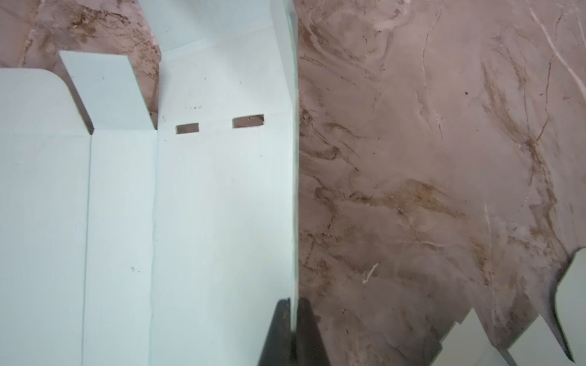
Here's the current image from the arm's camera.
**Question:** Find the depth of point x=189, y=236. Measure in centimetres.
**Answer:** Close to 14.3cm.

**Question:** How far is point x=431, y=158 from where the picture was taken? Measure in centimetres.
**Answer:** Point x=431, y=158 sits about 22.6cm away.

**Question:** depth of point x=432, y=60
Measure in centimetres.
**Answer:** 24.4cm.

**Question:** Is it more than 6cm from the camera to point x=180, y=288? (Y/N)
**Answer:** Y

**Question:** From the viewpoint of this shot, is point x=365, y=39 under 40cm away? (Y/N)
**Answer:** Y

